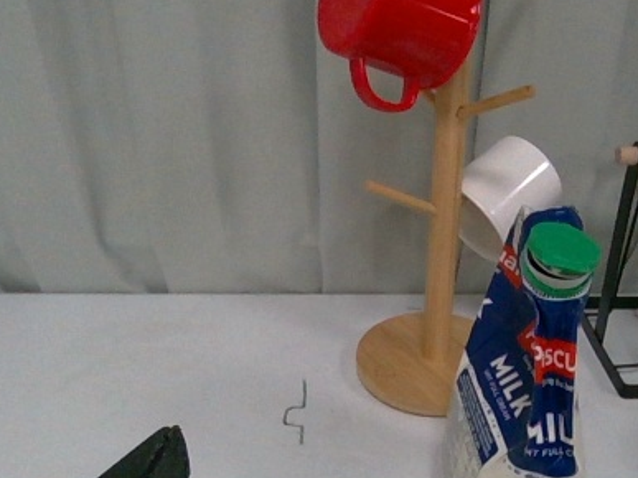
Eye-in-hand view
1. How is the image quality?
Slightly soft and grainy
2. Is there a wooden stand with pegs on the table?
Yes, a wooden stand with pegs is on the table.
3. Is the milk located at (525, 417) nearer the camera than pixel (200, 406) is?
yes
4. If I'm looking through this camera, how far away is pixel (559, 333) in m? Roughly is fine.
about 0.26 metres
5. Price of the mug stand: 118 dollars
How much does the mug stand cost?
The mug stand costs 118 dollars.
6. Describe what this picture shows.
A white table in front of a pale curtain holds a wooden mug stand with a red mug and a white mug, next to a blue and white milk carton and part of a black rack.
